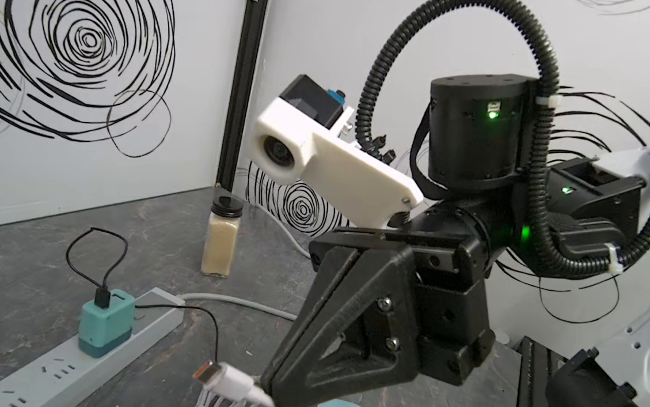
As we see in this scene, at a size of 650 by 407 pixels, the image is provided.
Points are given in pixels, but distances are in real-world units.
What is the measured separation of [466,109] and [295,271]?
19.76 inches

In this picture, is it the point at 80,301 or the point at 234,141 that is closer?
the point at 80,301

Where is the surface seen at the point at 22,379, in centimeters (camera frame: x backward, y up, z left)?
(-33.6, -13.8, 25.0)

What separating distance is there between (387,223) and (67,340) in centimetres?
38.3

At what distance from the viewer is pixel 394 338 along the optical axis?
177mm

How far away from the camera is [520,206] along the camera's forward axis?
21.7 centimetres

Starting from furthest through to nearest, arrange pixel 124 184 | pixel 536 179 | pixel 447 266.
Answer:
pixel 124 184 > pixel 536 179 > pixel 447 266

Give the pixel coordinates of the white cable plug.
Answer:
(227, 380)

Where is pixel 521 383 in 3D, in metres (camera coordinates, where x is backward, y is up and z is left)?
(-0.546, -0.256, -0.301)

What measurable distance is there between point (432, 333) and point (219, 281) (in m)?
0.444

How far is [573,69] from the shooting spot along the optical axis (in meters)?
0.577

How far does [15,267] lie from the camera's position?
0.502 meters

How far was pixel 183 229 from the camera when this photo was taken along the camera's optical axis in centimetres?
69.0

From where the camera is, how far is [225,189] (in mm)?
943

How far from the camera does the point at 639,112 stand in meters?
0.539

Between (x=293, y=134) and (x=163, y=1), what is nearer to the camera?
(x=293, y=134)

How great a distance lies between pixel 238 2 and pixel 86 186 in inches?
17.15

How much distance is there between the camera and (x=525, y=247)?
0.727 feet
